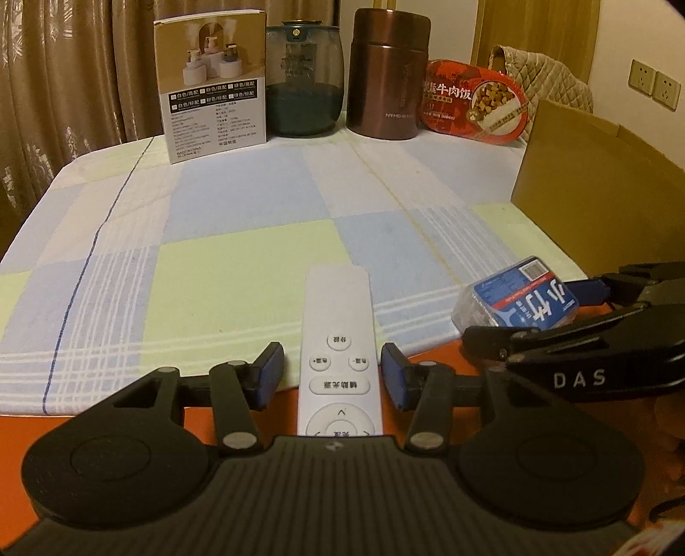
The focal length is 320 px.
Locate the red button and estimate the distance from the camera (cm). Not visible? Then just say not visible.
not visible

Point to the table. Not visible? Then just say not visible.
(240, 205)

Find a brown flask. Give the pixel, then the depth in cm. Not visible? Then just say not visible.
(388, 75), 36.8 cm

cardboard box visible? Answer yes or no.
yes

